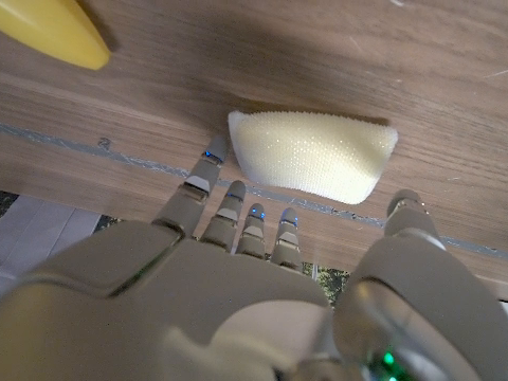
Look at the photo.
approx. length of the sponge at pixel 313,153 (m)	0.10
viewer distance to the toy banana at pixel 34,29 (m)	0.10
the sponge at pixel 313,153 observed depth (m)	0.16
